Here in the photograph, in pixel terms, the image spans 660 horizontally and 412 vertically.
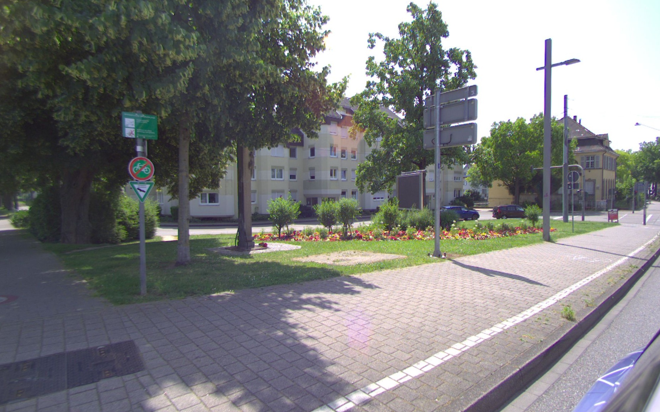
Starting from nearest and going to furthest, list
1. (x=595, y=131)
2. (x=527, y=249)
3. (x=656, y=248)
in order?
(x=527, y=249), (x=656, y=248), (x=595, y=131)

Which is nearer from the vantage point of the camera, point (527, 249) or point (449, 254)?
point (449, 254)

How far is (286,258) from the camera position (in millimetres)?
8409

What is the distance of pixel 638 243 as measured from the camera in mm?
14020

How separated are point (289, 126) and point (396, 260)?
12.0ft

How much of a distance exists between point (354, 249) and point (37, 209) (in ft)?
45.7

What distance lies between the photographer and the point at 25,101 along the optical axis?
965 cm

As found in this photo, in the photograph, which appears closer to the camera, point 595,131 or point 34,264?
point 34,264

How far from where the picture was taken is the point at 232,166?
39.8 metres

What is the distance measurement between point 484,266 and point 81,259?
29.2ft

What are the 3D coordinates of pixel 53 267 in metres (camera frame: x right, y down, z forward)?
(-5.35, 1.16, 6.79)

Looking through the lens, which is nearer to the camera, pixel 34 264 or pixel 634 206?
pixel 34 264

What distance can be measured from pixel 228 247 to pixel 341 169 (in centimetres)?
3499

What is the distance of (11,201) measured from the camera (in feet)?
150

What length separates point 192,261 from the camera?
7204 mm

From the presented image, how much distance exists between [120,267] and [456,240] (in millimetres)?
10611

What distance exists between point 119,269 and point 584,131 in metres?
69.3

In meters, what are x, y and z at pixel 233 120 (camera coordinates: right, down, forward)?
(-1.98, -1.69, 7.20)

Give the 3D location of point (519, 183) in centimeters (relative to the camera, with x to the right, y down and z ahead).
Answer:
(2891, -334, 5439)

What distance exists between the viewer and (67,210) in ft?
42.9

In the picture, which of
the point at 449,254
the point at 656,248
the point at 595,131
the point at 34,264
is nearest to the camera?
the point at 34,264

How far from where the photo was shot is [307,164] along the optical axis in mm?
45237

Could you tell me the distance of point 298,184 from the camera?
45.4 meters
